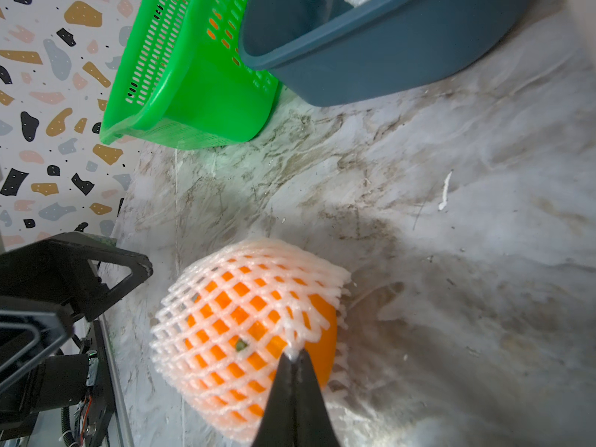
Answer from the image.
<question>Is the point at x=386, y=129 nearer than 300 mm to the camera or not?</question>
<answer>Yes</answer>
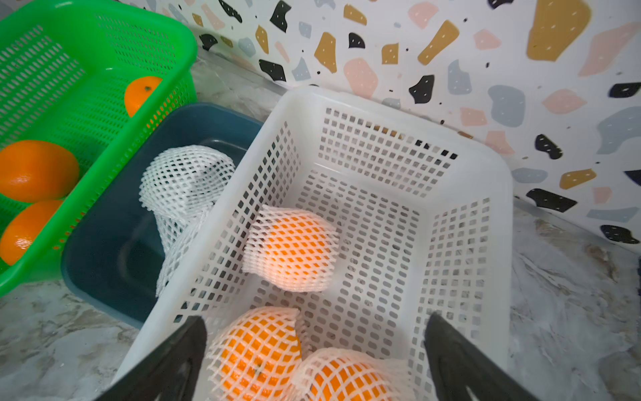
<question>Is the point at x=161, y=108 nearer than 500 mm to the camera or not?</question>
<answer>Yes</answer>
